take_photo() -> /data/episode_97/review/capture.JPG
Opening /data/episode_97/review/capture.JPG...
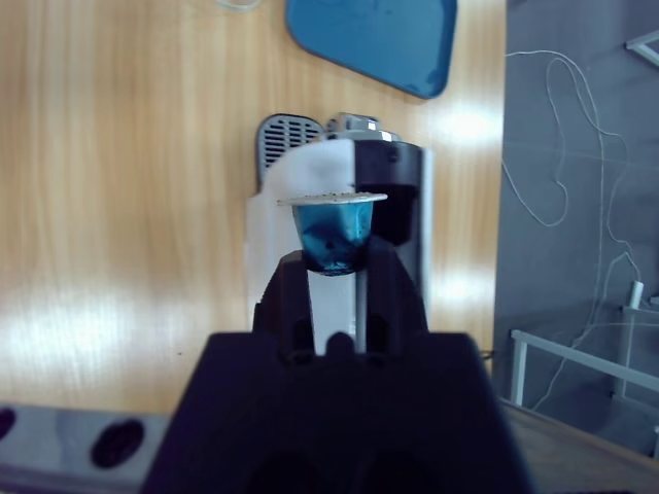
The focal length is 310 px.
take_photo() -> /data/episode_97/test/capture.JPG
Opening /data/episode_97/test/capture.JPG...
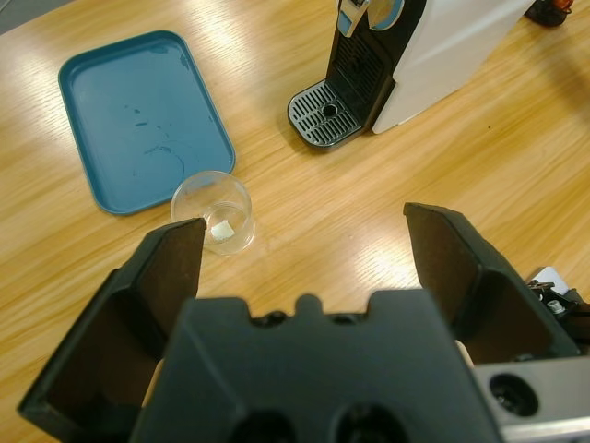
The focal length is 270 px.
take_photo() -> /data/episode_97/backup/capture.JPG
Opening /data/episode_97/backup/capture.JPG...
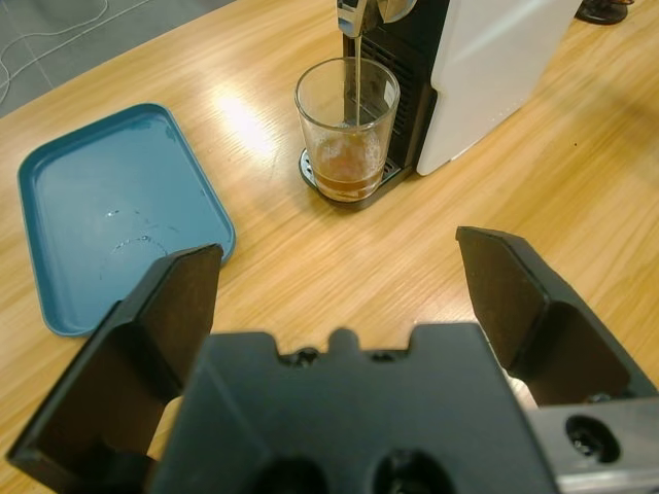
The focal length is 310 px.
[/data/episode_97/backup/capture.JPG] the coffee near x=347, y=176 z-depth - 0.246 meters
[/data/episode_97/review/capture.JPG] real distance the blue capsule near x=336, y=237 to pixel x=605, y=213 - 2.663 meters
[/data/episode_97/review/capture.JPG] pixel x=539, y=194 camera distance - 1.722 meters
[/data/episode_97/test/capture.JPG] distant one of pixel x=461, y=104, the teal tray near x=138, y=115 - pixel x=461, y=104
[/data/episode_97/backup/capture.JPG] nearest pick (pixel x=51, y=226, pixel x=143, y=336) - pixel x=143, y=336
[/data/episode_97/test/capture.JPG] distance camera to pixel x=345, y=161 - 0.369 meters
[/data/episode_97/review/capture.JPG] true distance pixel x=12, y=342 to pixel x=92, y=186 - 0.164 meters
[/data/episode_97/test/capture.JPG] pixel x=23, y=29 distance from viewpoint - 0.362 meters
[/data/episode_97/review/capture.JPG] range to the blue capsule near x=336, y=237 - 0.112 meters
